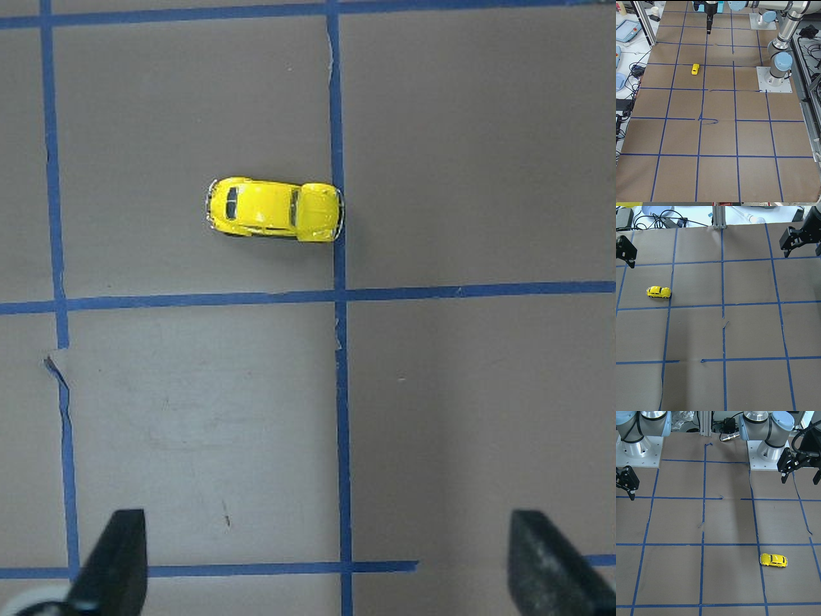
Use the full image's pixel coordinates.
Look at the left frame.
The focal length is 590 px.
Operator: How far is the car near (276, 210) from the end of the gripper fingers? Measure in metres.
Robot: From the end effector fingertips to the car near (276, 210) it is 0.333 meters.
